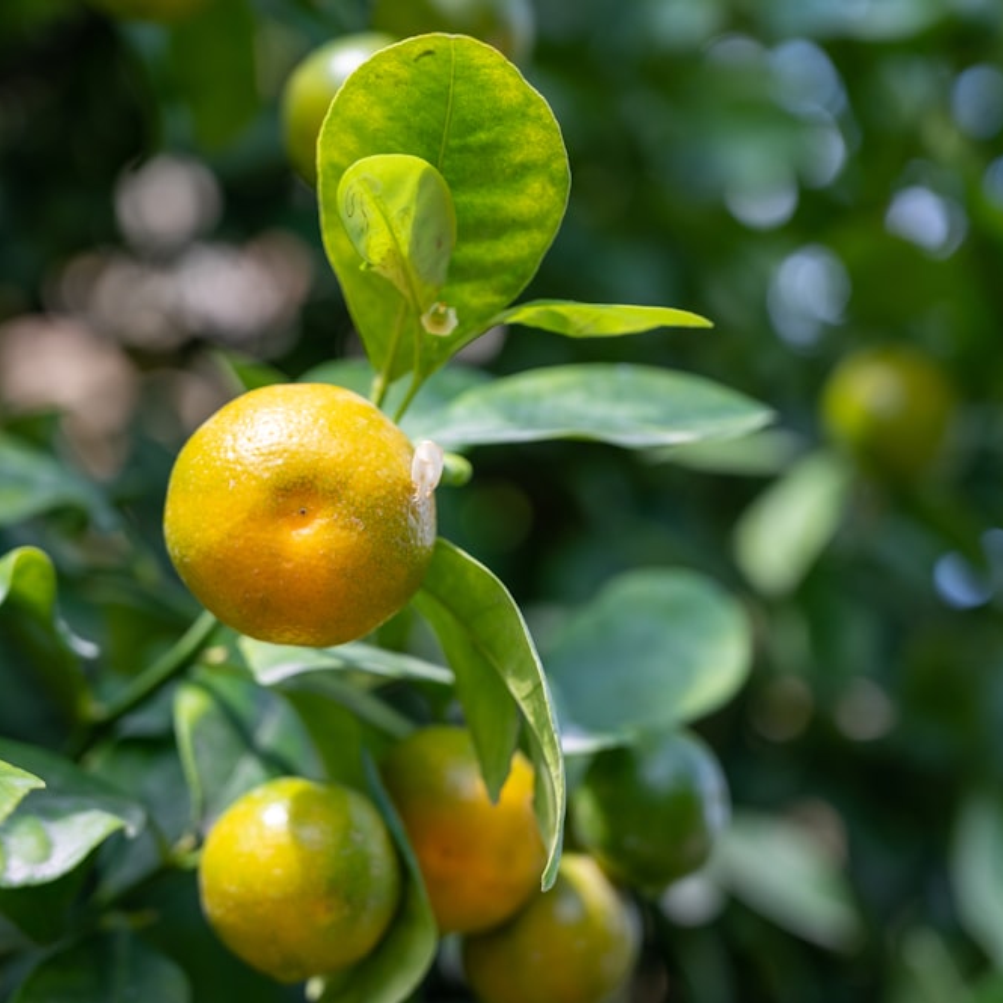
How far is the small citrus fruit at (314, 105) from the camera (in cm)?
38.4
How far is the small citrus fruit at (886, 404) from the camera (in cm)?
54.2
